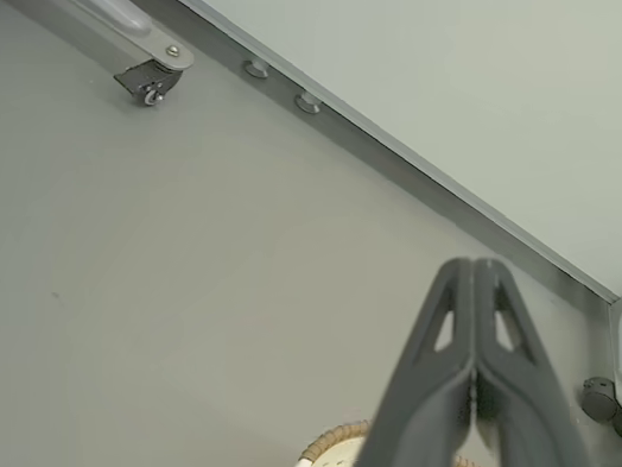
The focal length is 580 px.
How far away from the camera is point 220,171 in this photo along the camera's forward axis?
0.764 m

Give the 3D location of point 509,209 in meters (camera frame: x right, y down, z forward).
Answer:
(0.298, -0.037, 0.842)

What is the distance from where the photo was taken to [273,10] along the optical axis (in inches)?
30.82

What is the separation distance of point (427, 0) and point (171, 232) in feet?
1.320

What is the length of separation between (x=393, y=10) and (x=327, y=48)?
0.351 feet

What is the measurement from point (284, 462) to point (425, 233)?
1.355ft

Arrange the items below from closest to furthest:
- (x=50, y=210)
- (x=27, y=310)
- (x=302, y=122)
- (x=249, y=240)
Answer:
(x=27, y=310)
(x=50, y=210)
(x=249, y=240)
(x=302, y=122)

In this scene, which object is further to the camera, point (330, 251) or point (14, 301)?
point (330, 251)

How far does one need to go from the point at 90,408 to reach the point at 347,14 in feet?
1.722

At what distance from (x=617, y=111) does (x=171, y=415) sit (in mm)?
621

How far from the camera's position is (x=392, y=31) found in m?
0.743

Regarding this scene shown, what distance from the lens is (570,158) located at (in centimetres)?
75.4

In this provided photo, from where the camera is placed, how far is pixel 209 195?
73.5 centimetres

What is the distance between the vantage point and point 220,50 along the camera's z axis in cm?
90.6

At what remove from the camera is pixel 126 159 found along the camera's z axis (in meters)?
0.715

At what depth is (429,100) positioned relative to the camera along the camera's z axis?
0.779m

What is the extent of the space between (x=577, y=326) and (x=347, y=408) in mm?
476

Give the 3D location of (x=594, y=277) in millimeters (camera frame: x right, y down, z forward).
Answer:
(449, 70, 861)

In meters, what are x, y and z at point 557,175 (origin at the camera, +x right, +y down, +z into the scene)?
(0.347, -0.085, 0.778)

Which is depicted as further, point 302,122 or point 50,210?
point 302,122

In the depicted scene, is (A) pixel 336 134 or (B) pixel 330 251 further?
(A) pixel 336 134

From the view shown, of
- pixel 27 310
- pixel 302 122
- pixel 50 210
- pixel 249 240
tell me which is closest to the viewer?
pixel 27 310

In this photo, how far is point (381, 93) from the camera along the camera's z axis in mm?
801
